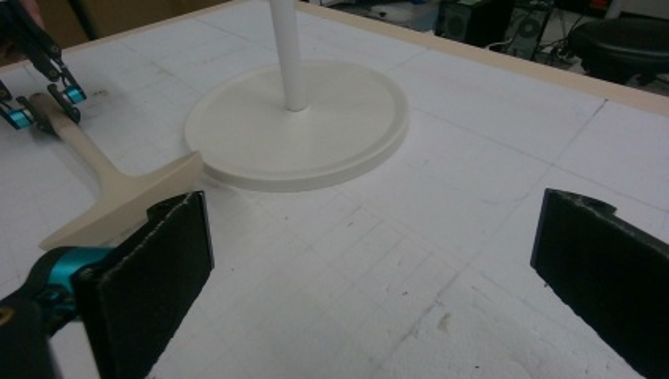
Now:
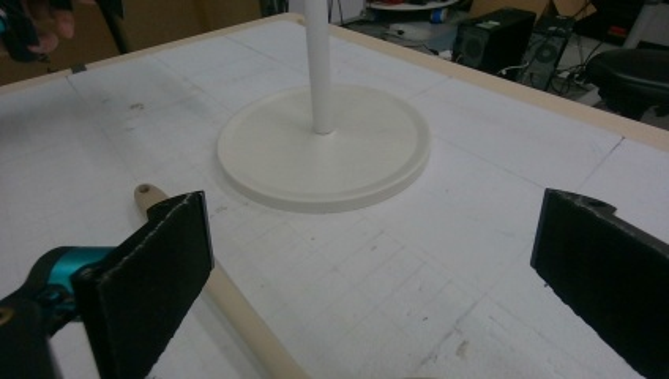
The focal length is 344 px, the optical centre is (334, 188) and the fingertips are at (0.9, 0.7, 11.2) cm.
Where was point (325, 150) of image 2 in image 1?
[299, 127]
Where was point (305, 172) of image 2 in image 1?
[277, 151]
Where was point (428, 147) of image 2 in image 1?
[406, 119]
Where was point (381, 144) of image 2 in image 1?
[356, 118]
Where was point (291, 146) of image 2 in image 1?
[262, 124]
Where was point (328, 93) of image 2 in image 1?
[299, 69]
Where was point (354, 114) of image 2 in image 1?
[328, 89]
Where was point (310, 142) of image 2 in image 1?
[282, 120]
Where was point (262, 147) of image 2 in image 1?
[232, 127]
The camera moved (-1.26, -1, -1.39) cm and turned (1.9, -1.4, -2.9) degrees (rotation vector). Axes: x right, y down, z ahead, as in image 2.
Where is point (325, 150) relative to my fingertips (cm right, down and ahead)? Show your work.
Match in image 1: (299, 127)
Lens distortion: small
With the camera's turn undone = (299, 127) rotated by (-1.9, 1.4, 2.9) degrees = (310, 137)
Disparity in x = 310 - 325 = -15 px
Pixels from centre = 310 - 334 = -24 px
Depth = (focal length · move right - pixels from centre · move ahead) / disparity = (344 · (-1.26) - (-24) · (-1.39)) / (-15) = (-433.44 - 33.36) / (-15) = -466.8 / (-15) = 31.1 cm
Right of the camera = (x - centre x) · depth / focal length = (325 - 334) · 31.1 / 344 = -0.8 cm
Down from the camera = (y - centre y) · depth / focal length = (150 - 188) · 31.1 / 344 = -3.4 cm
From the fingertips = (right, down, depth) - fingertips = (-0.8, -3.4, 31.1) - (0.9, 0.7, 11.2) = (-1.7, -4.1, 19.9) cm
Between the fingers? no
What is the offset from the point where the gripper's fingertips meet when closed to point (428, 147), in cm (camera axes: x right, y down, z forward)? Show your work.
Match in image 1: (406, 119)
Lens distortion: small
With the camera's turn undone = (406, 119) rotated by (-1.9, 1.4, 2.9) degrees = (417, 134)
Disparity in y = 134 - 147 = -13 px
Pixels from centre = 134 - 188 = -54 px
Depth = (focal length · move down - pixels from centre · move ahead) / disparity = (344 · (-1) - (-54) · (-1.39)) / (-13) = (-344 - 75.06) / (-13) = -419.06 / (-13) = 32.2 cm
Right of the camera = (x - centre x) · depth / focal length = (428 - 334) · 32.2 / 344 = 8.8 cm
Down from the camera = (y - centre y) · depth / focal length = (147 - 188) · 32.2 / 344 = -3.8 cm
From the fingertips = (right, down, depth) - fingertips = (8.8, -3.8, 32.2) - (0.9, 0.7, 11.2) = (7.9, -4.5, 21.0) cm
Between the fingers? no
